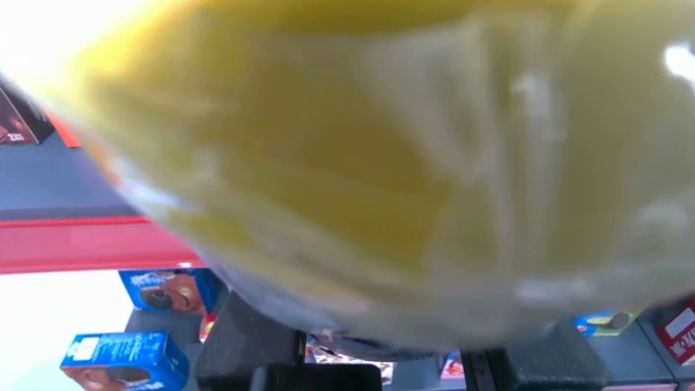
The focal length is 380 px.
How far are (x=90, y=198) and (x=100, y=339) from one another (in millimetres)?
312

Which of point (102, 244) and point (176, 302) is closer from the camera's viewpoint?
point (102, 244)

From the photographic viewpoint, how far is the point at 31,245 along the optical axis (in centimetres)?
28.0

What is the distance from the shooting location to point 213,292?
0.564 m

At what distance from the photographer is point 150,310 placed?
600 millimetres

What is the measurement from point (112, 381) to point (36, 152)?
13.30 inches

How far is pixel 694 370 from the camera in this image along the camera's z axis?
54.7cm

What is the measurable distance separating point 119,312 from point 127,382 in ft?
0.615

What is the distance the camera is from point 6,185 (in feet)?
0.958

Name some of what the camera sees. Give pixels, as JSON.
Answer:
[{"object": "yellow bag", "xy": [356, 153]}]

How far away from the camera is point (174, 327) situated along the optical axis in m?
0.577

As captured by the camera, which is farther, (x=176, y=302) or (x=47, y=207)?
(x=176, y=302)

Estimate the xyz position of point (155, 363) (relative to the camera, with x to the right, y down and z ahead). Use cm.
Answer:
(-24.2, 21.3, 46.7)

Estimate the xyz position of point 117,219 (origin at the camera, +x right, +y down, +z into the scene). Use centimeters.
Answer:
(-17.0, 1.8, 27.6)

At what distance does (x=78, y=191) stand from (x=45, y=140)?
0.235 ft

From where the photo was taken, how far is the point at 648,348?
0.570 meters

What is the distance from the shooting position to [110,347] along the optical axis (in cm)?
48.1
